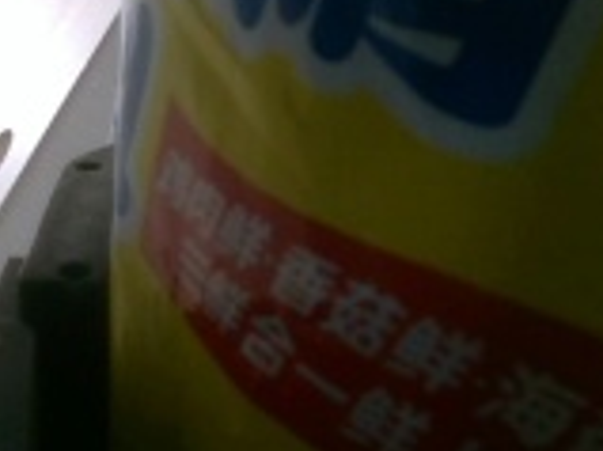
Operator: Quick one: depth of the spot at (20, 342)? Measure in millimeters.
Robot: Relative to the camera, the spot at (20, 342) sits at a depth of 80 mm.
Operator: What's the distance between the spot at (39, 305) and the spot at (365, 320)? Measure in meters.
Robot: The distance separating the spot at (39, 305) and the spot at (365, 320) is roughly 0.043 m.
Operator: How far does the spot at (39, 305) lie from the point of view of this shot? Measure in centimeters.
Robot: Measured from the camera, the spot at (39, 305) is 8.8 cm away.
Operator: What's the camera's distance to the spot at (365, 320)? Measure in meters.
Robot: In this image, the depth of the spot at (365, 320) is roughly 0.059 m.
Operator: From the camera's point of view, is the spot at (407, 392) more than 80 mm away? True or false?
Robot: false
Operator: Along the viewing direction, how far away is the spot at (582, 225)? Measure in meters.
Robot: In this image, the depth of the spot at (582, 225) is roughly 0.054 m.
